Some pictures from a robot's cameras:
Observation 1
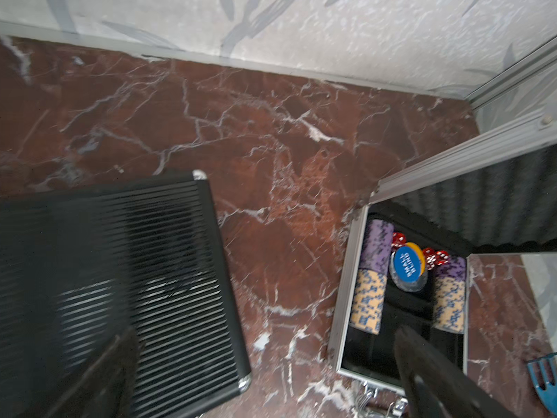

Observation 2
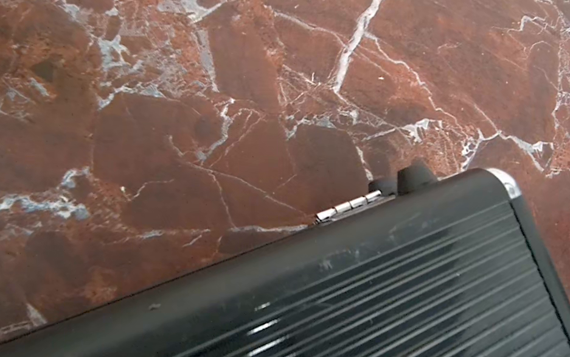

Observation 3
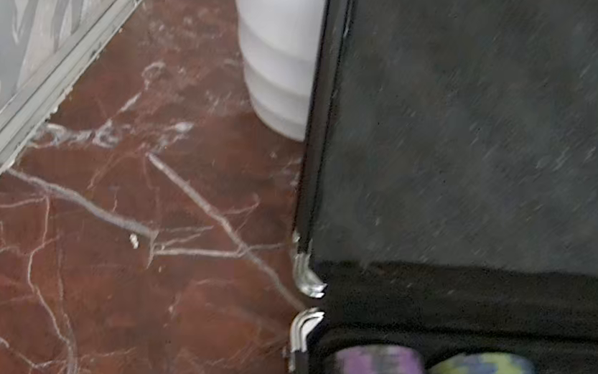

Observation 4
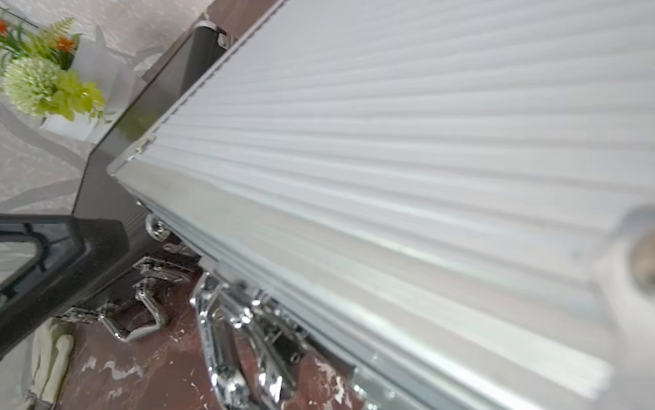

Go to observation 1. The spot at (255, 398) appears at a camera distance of 26.8 cm.
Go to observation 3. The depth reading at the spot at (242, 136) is 32.2 cm.
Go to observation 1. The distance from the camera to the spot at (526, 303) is 45.4 cm.
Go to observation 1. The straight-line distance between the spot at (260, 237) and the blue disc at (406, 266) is 21.7 cm.
